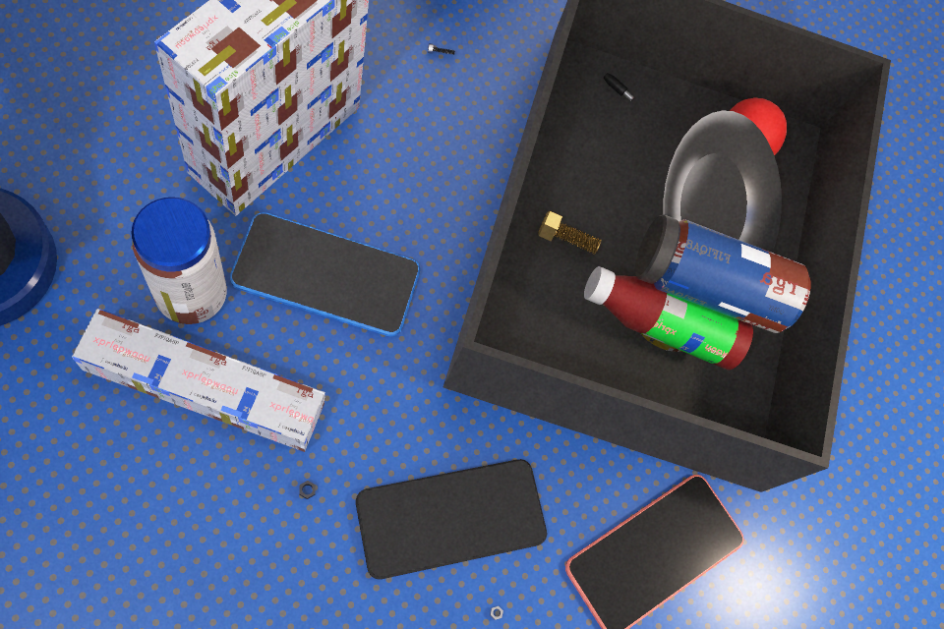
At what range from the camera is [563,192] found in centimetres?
92.6

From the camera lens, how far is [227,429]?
31.67 inches

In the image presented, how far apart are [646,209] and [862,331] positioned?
0.787 feet

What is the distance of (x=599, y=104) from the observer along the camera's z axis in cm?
96.6

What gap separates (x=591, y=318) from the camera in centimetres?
88.7

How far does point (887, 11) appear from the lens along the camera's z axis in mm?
1070

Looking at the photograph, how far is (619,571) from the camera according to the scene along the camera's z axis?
80.9 centimetres

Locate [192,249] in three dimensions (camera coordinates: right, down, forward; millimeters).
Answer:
(-207, -48, 711)

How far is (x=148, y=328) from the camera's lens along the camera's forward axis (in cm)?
78.1

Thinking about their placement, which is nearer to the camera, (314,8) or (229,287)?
(314,8)

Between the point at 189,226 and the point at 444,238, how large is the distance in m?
0.257

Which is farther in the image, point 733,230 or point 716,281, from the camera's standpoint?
point 733,230

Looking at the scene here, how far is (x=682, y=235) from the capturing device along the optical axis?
30.21 inches

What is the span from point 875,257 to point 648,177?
0.796ft

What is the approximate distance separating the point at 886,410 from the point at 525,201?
393mm

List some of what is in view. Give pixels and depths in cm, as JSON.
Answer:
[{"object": "plate", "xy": [726, 180], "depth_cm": 88.0}, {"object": "box", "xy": [260, 86], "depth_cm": 72.6}]

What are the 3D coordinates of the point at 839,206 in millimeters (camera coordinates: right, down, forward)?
(336, -99, 881)

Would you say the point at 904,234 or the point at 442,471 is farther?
the point at 904,234
